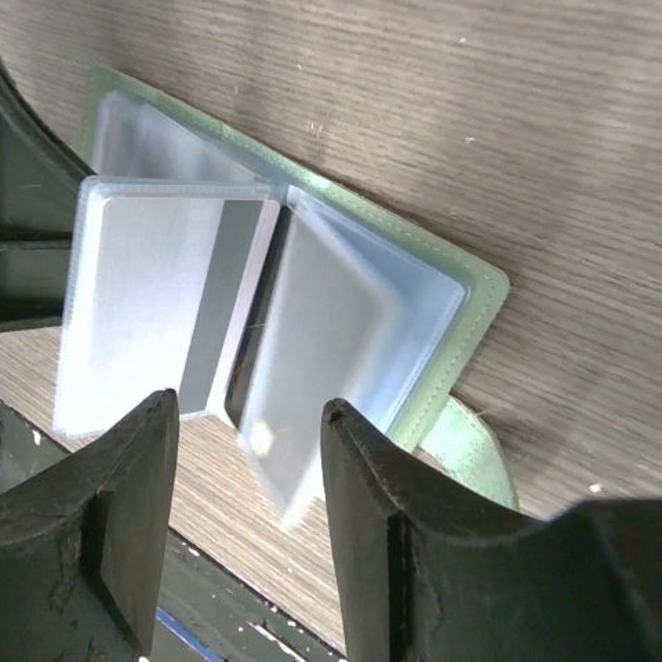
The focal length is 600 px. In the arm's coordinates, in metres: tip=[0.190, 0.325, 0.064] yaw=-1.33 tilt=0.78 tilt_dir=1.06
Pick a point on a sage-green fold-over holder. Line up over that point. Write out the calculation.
Sage-green fold-over holder: pixel (341, 224)
Where the gripper would land: (343, 348)
Error right in the image ≈ -0.003 m
Error up in the image ≈ 0.039 m
Image right, in the arm's axes = (cos(yaw), sin(yaw)) = (cos(-1.33), sin(-1.33)) = (0.238, -0.971)
Image up, in the arm's axes = (-sin(yaw), cos(yaw)) = (0.971, 0.238)
Move = error right × image right + error up × image up = -0.003 × (0.238, -0.971) + 0.039 × (0.971, 0.238) = (0.037, 0.012) m
New position = tip + move = (0.190, 0.325) + (0.037, 0.012) = (0.227, 0.337) m
Length of the move = √(0.037² + 0.012²) = 0.039 m
Lined up to begin with (within 0.02 m)? 0.039 ≥ 0.02, so no
